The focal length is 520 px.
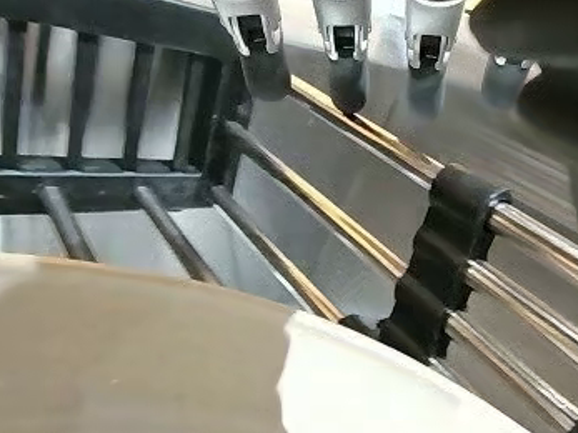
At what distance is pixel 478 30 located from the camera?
6.5 centimetres

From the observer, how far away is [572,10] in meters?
0.052

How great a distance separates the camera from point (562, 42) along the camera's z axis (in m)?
0.054

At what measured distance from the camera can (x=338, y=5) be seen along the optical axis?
0.161m

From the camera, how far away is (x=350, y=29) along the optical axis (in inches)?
6.76

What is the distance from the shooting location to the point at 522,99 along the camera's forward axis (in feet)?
0.216

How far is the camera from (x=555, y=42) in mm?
55
